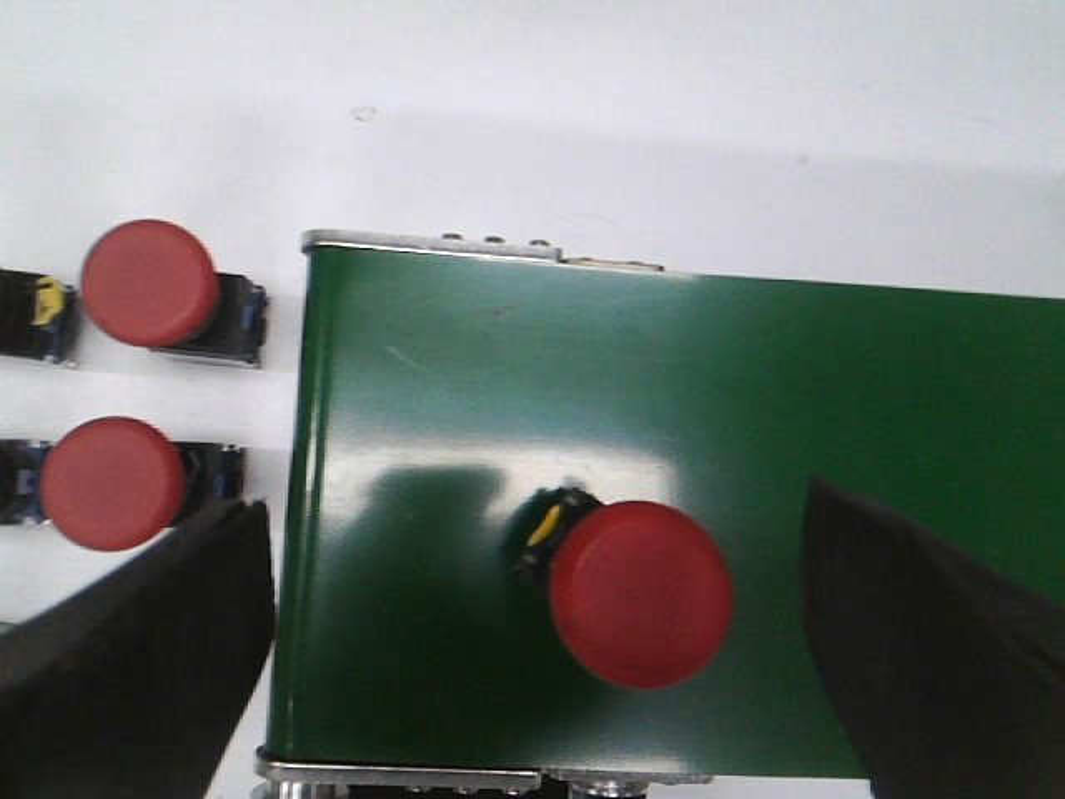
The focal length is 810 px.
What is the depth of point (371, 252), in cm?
24.8
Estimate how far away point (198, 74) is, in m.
0.324
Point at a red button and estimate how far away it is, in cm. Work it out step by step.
Pixel: (641, 586)
Edge pixels: (640, 501), (640, 686)
Size in pixels = 686 - 501 = 185 px
True size ≈ 3.8 cm
Distance from the camera = focal length · true size / size in pixels = 810 · 3.8 / 185 = 16.6 cm
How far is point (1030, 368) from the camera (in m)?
0.261
